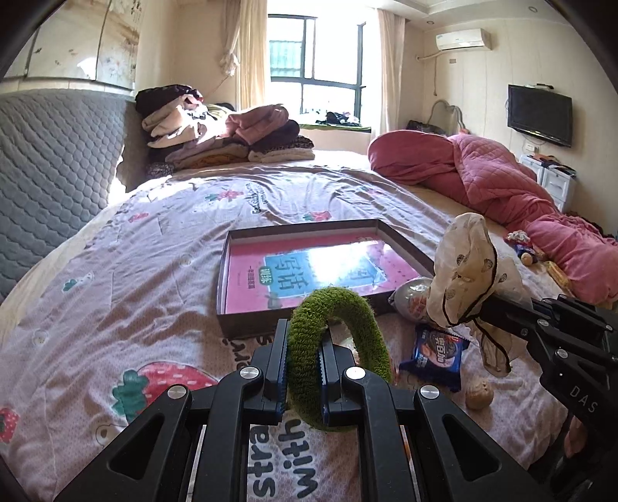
blue biscuit packet (x, y) ... <435, 355>
measured depth of the walnut-like ball at <479, 394> ... 6 inches
spatial distance the surface at <224, 76> to the surface at <350, 268> ... 112 inches
pink quilt in view ... True
3D distance between the surface at <310, 259> and the surface at <228, 79> ... 109 inches
